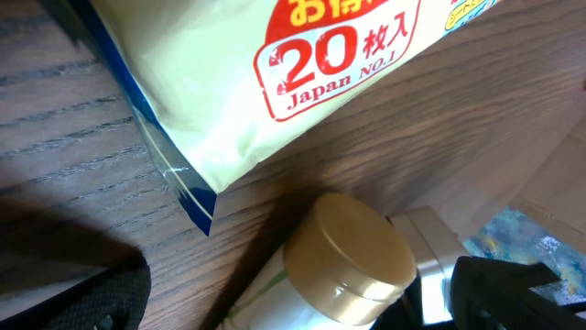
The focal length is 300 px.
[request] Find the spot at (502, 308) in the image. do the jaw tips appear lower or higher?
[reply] higher
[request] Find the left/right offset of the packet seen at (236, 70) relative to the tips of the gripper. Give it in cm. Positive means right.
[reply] -1.0
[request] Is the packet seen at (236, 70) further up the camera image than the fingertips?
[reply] yes
